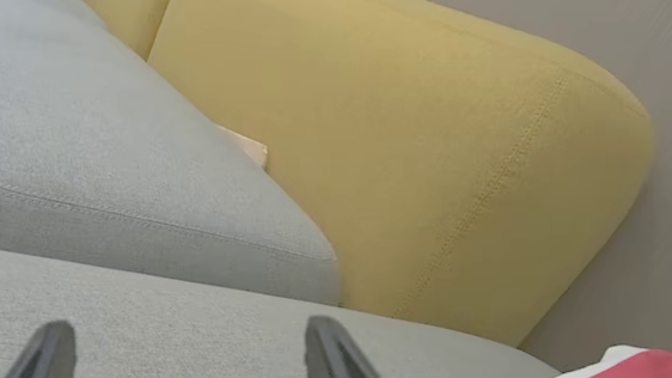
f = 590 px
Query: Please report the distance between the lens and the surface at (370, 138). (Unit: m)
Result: 0.902 m
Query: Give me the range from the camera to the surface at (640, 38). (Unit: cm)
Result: 103.4 cm
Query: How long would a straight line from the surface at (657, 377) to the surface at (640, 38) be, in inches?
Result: 28.2 in
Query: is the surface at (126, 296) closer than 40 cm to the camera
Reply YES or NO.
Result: YES
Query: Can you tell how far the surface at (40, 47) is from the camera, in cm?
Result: 84.9 cm
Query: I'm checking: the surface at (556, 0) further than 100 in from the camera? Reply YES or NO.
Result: NO
